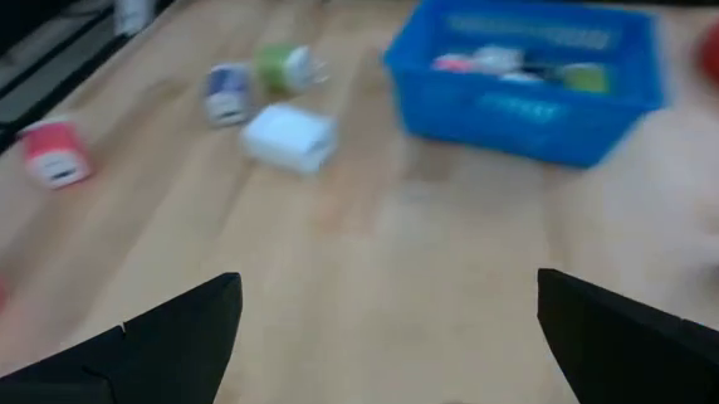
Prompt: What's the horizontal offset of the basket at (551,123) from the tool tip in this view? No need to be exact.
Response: Right: 10 cm

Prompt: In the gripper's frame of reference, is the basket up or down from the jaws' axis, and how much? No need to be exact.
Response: Up: 3 cm

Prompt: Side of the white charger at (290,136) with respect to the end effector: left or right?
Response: Left

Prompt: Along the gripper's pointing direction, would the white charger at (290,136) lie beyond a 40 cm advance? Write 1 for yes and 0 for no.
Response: 0

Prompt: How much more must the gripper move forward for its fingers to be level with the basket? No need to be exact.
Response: Approx. 15 cm

